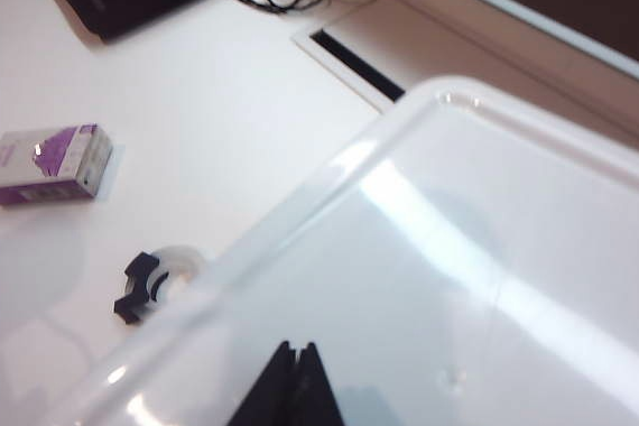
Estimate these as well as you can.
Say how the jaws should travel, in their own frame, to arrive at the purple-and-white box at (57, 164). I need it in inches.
7.8 in left, then 4.1 in down, then 9.4 in forward
